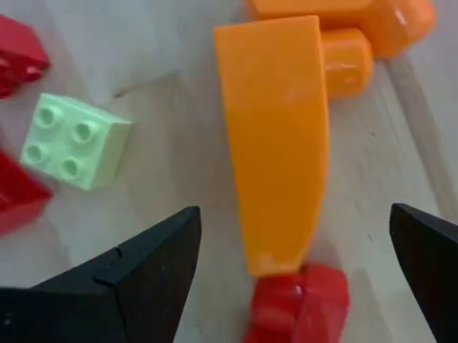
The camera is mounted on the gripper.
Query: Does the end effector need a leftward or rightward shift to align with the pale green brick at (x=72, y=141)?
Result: The answer is left.
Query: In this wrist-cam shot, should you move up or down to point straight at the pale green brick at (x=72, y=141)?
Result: Go up to aim at the pale green brick at (x=72, y=141).
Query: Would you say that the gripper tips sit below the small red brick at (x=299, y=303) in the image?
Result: No.
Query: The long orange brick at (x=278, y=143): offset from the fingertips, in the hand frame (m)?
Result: Travel 0.009 meters to the left, 0.025 meters up and 0.015 meters forward.
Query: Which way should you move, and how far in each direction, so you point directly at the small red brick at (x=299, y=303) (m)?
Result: Approximately 0.000 meters to the left and 0.040 meters down.
